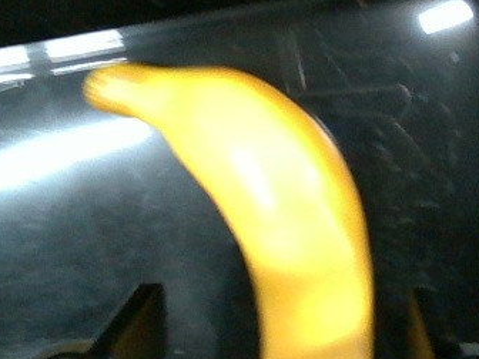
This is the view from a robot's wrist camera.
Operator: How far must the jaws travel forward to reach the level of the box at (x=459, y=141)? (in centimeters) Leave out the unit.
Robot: 2.6
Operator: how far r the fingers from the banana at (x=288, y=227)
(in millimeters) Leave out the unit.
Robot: 38
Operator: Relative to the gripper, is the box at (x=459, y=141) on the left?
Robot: no
